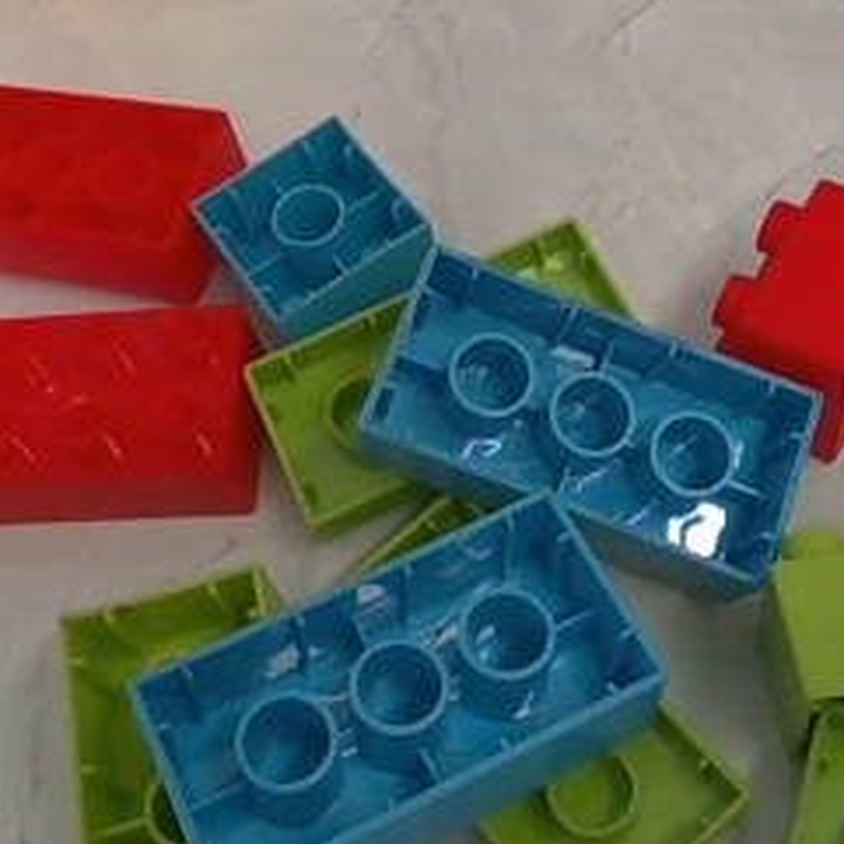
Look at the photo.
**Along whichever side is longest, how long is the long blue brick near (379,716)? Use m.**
0.063 meters

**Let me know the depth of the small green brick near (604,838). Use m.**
0.192 meters

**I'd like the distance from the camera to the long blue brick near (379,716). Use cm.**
18.4 centimeters

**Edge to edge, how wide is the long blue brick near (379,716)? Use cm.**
3.4 centimeters

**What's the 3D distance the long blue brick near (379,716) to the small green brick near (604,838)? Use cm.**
3.8 centimeters

